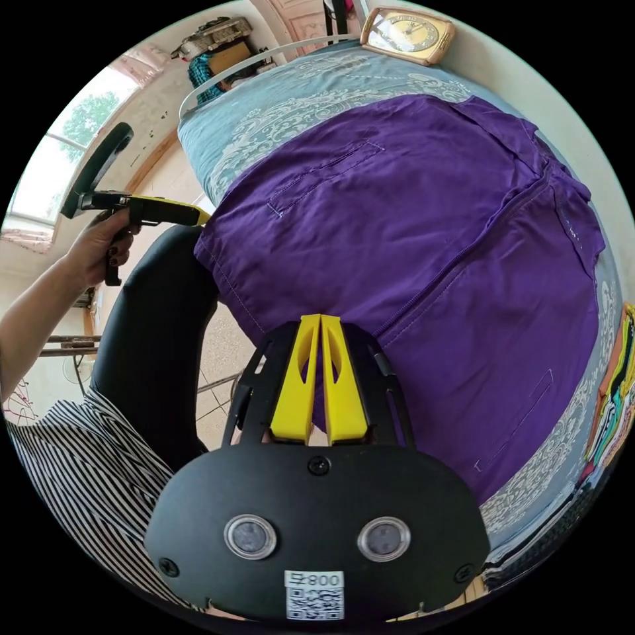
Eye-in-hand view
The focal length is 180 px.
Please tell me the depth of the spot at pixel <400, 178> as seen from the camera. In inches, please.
5.7 inches.

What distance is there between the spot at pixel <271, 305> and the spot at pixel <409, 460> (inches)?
5.9 inches.

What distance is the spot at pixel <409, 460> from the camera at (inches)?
1.7 inches.

